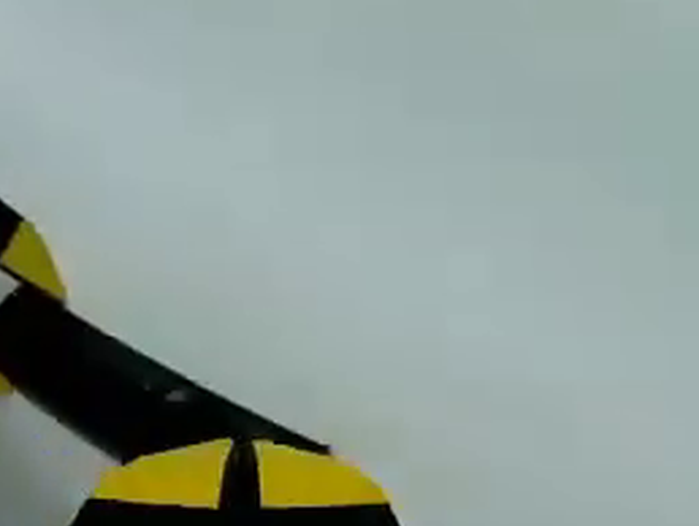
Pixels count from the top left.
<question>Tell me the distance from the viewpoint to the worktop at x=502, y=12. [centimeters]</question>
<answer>Roughly 30.5 cm</answer>
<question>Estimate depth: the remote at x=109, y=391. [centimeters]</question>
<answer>Roughly 19.5 cm</answer>
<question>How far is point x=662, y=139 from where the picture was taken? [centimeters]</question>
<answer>Roughly 26.5 cm</answer>
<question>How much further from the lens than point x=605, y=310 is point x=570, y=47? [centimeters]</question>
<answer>Roughly 6.6 cm</answer>
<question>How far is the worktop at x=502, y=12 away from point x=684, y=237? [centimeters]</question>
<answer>Roughly 16.4 cm</answer>
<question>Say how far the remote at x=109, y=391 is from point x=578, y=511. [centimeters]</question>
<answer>Roughly 18.2 cm</answer>
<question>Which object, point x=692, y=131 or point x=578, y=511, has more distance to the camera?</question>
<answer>Point x=692, y=131</answer>
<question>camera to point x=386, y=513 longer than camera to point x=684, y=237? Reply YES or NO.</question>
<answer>NO</answer>
